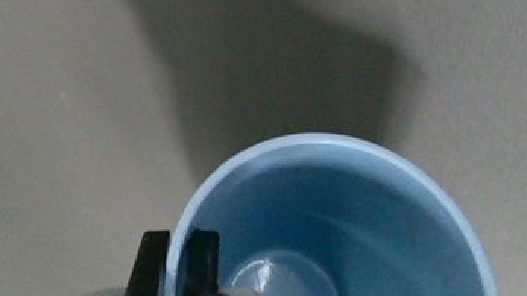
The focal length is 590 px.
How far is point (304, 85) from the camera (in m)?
0.195
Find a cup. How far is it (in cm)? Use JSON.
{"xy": [327, 220], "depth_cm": 19.0}
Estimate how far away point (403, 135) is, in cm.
19.1
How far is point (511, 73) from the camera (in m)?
0.164
